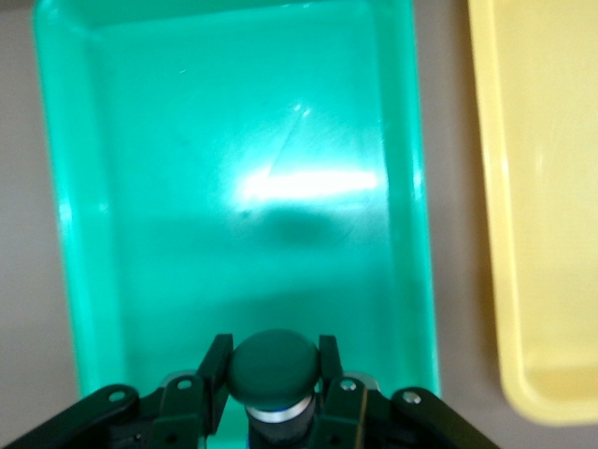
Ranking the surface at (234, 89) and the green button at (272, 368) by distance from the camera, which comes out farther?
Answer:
That would be the surface at (234, 89).
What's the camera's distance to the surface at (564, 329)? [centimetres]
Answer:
Approximately 26.5 centimetres.
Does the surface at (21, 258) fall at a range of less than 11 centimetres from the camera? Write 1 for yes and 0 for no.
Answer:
0
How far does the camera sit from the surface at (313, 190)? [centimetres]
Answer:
26.4 centimetres.
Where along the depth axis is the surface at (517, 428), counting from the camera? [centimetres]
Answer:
About 27.0 centimetres.
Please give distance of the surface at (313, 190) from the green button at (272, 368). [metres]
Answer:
Best guess: 0.153 metres.
